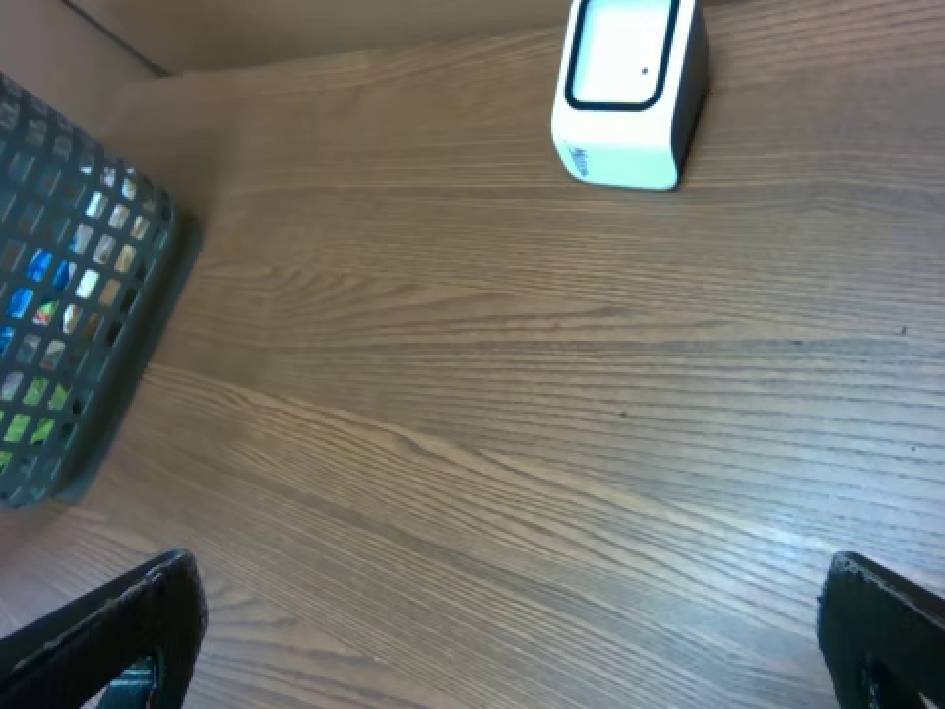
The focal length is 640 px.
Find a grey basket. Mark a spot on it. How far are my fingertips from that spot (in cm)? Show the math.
Where the fingertips would meet: pixel (506, 585), depth ≈ 9.5 cm
Grey basket: pixel (34, 268), depth ≈ 55.8 cm
Forward = object depth - fingertip depth = 55.8 - 9.5 = 46.3 cm
Right of the fingertips ≈ -41.7 cm
Down from the fingertips ≈ -10.7 cm
Distance = √(forward² + right² + down²) = √(46.3² + (-41.7)² + (-10.7)²) = 63.2 cm
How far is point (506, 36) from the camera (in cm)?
58.7
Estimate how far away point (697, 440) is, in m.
0.40
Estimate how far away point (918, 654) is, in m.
0.07
